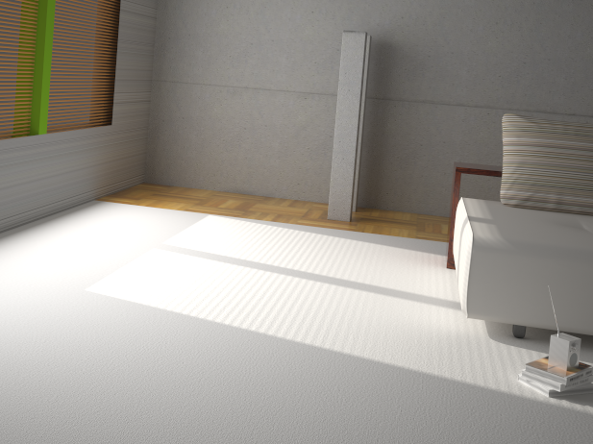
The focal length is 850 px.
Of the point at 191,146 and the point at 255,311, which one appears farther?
the point at 191,146

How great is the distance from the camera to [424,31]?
823cm

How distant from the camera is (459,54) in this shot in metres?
8.22

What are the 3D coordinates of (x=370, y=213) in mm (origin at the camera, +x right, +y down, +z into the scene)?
(699, -86, 8251)

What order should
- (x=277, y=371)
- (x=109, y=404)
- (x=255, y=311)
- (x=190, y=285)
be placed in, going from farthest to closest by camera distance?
(x=190, y=285)
(x=255, y=311)
(x=277, y=371)
(x=109, y=404)

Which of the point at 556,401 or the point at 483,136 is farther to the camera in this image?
the point at 483,136

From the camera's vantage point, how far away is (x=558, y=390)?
382cm

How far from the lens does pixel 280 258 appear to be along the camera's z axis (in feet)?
19.6

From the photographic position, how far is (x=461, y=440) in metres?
3.28

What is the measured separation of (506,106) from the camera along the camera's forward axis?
824cm

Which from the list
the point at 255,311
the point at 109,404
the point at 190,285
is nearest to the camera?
the point at 109,404

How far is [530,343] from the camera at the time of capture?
4578mm

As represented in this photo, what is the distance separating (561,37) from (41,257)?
5.30 m

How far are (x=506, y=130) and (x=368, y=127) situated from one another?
2.64m

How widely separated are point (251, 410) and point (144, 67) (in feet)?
18.9

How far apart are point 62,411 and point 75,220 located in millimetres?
3621

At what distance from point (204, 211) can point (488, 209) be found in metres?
2.84

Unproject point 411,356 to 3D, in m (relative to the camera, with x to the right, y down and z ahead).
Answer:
(0.53, 0.62, 4.17)

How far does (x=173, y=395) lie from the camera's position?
3.38 meters

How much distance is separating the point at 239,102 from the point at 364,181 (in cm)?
149

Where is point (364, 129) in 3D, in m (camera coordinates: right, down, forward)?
(0.68, -0.92, 8.47)

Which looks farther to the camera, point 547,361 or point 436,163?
point 436,163

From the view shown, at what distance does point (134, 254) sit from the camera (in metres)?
5.65
